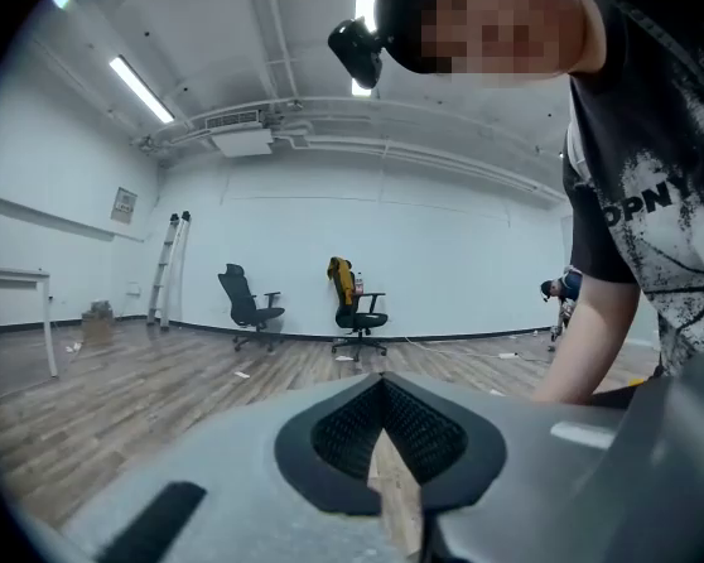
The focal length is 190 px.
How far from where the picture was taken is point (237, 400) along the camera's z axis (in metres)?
0.99

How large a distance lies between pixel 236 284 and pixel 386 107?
3.02 meters

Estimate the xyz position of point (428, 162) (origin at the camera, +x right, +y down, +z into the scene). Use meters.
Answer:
(1.167, -1.913, 2.580)

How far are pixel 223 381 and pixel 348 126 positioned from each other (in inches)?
131.77

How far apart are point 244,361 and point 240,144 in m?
2.93

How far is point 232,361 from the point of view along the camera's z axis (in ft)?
4.97

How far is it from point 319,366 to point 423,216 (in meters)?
2.36

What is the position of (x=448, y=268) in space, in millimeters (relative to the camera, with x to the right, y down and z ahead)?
(1374, -194, 2502)

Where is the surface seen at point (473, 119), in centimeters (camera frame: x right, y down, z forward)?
(161.4, -229.2, 183.6)

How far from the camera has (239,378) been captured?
125.8 cm

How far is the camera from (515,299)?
2442 mm

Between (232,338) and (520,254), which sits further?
(520,254)

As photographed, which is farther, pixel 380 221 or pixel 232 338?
pixel 380 221

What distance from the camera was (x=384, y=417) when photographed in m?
0.10

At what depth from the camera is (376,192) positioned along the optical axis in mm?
2588

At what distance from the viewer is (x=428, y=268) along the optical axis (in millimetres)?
2504

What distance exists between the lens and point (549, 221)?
253.1 cm

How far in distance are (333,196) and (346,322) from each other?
1746 millimetres

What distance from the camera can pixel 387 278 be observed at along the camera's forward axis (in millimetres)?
2503

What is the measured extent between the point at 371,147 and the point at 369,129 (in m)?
0.27
